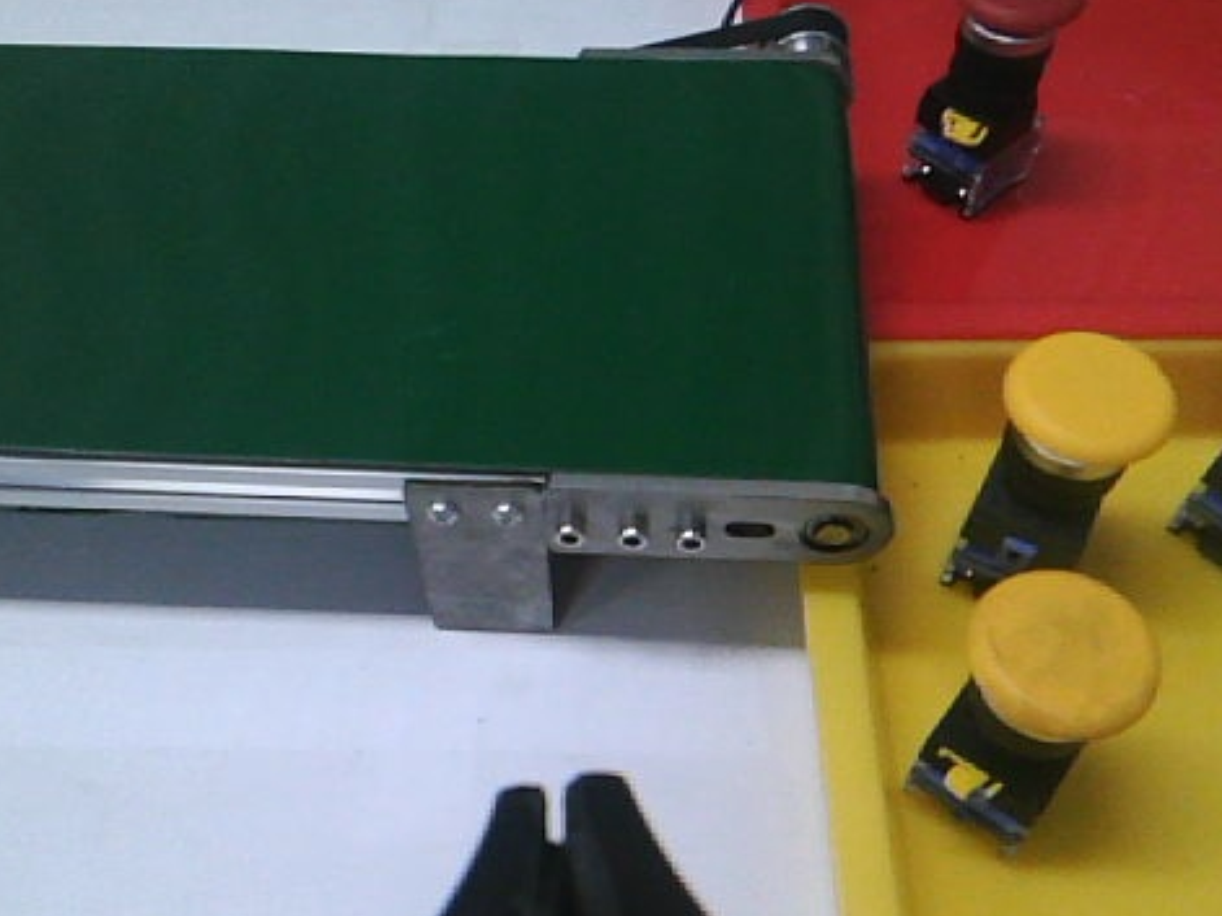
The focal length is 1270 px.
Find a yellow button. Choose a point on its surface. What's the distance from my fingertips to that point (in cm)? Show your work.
Where the fingertips would meet: at (584, 883), depth ≈ 11.7 cm
Yellow button: at (1065, 655), depth ≈ 26.1 cm
Ahead = object depth - fingertip depth = 26.1 - 11.7 = 14.4 cm
Right of the fingertips ≈ 10.1 cm
Down from the fingertips ≈ -0.7 cm
Distance = sqrt(ahead^2 + right^2 + down^2) = sqrt(14.4^2 + 10.1^2 + (-0.7)^2) = 17.6 cm
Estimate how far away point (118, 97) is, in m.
0.368
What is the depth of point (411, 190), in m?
0.347
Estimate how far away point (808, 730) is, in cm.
33.8
